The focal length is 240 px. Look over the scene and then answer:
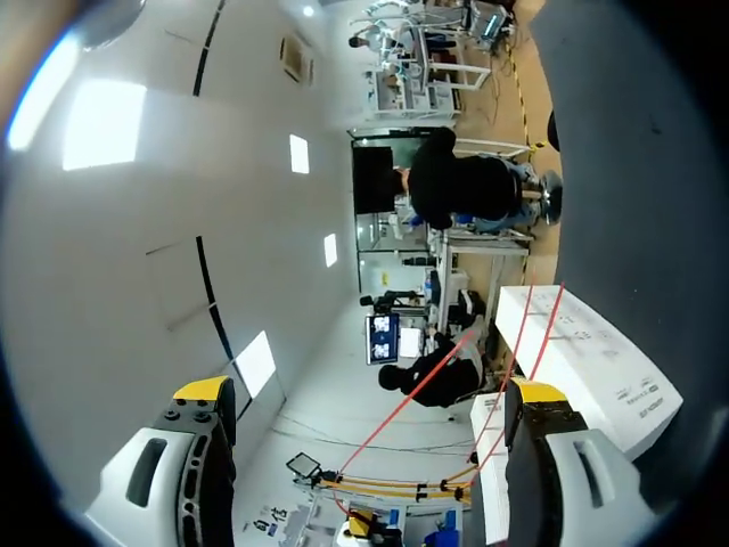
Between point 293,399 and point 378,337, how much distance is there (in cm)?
167.0

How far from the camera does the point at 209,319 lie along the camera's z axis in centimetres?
171.2

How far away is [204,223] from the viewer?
1636 mm

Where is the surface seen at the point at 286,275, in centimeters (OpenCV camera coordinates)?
(-114.5, -4.9, 312.7)

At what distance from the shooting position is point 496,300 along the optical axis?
2.413m

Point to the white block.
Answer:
[591, 352]

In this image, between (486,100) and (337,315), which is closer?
(486,100)

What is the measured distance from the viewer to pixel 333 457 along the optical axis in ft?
6.775

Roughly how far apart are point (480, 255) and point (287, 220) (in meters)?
2.731

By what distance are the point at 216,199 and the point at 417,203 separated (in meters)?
1.718

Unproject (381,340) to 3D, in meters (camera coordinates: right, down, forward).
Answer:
(0.109, 0.660, 2.529)

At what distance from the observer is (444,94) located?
10.316ft

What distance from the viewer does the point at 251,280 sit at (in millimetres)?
2352

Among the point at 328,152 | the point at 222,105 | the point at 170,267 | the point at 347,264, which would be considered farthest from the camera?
the point at 347,264

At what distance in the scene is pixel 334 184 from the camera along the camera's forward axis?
188.81 inches

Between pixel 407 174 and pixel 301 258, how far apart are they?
251.1cm

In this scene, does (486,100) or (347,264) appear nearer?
(486,100)

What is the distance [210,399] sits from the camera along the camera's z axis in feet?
0.204
